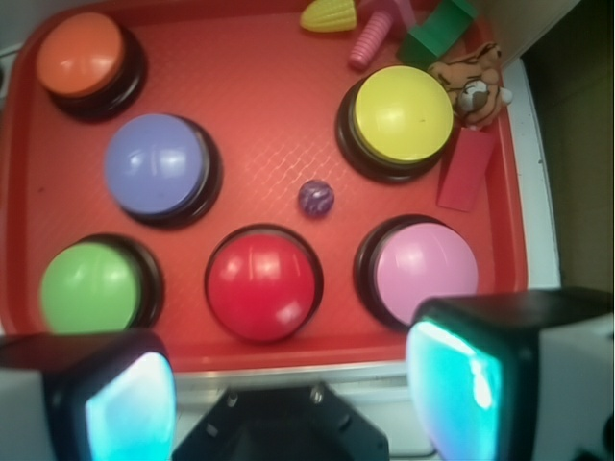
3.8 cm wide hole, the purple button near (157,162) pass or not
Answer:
No.
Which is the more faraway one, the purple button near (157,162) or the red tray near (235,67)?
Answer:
The red tray.
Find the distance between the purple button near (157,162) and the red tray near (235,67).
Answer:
About 10.7 cm.
